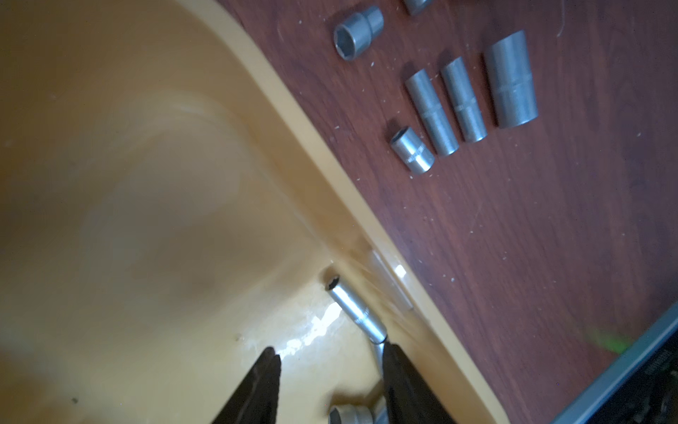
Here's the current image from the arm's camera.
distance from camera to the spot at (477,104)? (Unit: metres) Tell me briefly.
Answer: Close to 0.151 meters.
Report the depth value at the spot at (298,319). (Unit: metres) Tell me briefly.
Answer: It's about 0.139 meters away.
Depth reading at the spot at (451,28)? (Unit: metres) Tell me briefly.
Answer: 0.140 meters, roughly.
